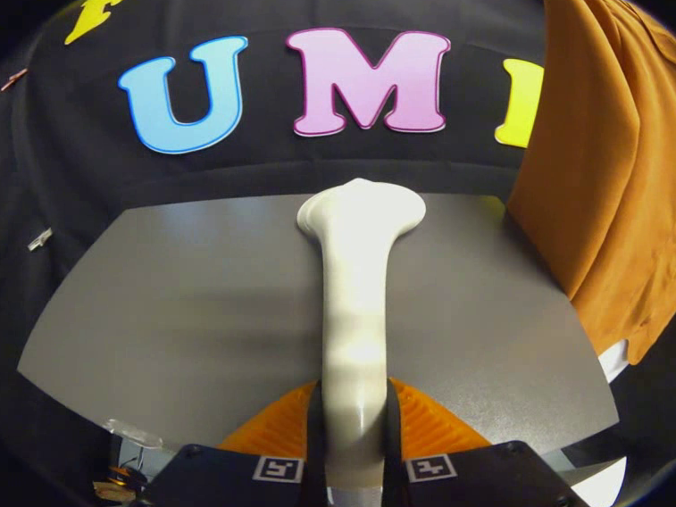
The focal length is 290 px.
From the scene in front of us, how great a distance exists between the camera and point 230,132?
59.8 centimetres

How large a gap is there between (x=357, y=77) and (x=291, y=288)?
1.896 feet

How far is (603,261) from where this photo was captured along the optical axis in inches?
6.79

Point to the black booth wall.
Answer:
(48, 170)

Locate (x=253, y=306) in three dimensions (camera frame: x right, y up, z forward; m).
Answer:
(-0.065, -0.046, 0.214)

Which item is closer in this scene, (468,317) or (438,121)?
(468,317)

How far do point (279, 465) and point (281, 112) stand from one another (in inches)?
27.10

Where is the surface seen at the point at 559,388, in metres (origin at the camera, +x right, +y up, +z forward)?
(0.151, -0.107, 0.137)

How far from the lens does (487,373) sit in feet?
0.519

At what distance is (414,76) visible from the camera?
0.538 meters

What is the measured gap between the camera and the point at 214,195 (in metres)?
0.711

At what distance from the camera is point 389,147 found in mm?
667

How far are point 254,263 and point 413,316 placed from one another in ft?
0.474

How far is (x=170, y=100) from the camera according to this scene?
0.504 metres

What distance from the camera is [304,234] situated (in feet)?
0.932

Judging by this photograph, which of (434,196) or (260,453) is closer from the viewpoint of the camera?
(260,453)

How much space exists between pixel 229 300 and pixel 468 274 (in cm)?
20.0

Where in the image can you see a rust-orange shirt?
(619,179)

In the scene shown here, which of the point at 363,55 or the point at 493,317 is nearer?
the point at 493,317
